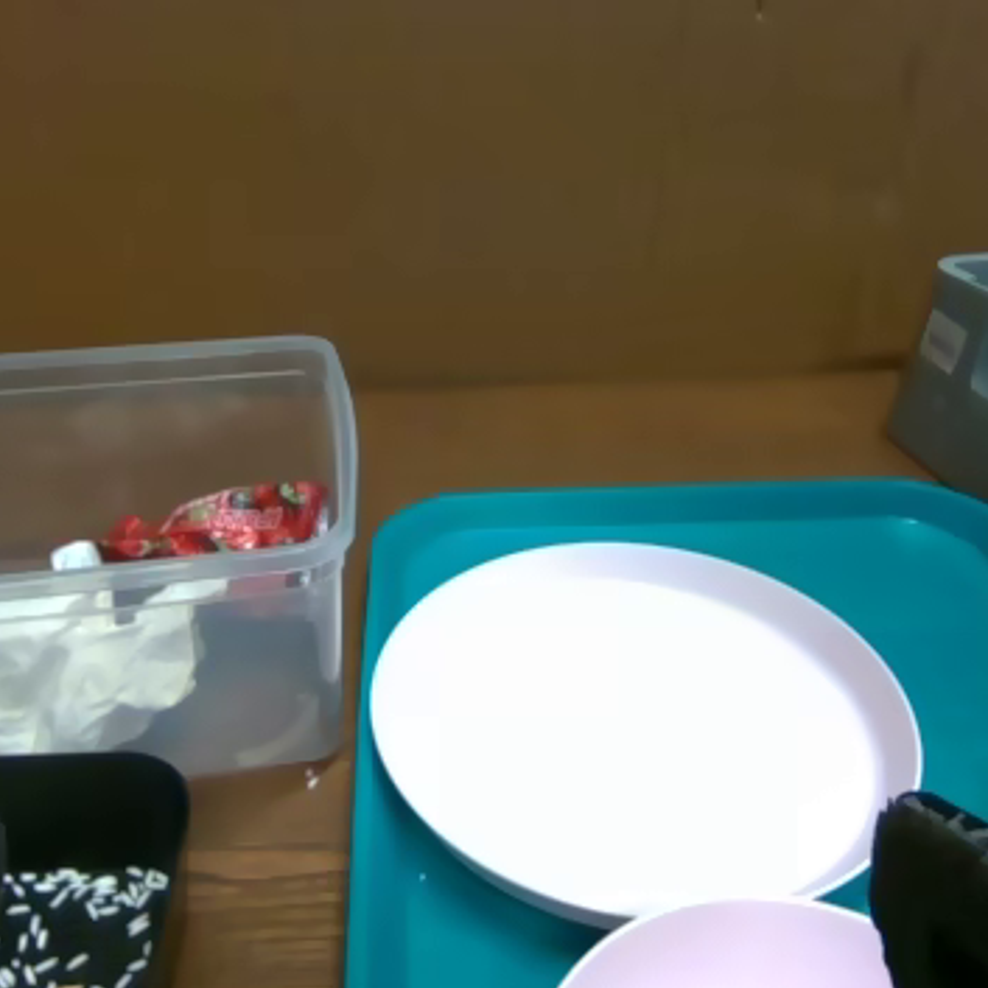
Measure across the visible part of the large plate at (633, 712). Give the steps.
Physical size: about 18.3 cm
Edges: (384, 766), (898, 687)
Size in pixels = sqrt((898 - 384)^2 + (766 - 687)^2) = 520 px
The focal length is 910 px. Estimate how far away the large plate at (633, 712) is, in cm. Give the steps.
Distance = focal length * physical size / size in pixels = 910 * 18.3 / 520 = 32.0 cm
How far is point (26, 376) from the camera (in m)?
0.407
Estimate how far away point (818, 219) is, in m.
0.577
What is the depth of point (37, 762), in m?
0.270
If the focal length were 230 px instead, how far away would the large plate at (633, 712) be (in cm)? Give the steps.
Distance = focal length * physical size / size in pixels = 230 * 18.3 / 520 = 8.1 cm
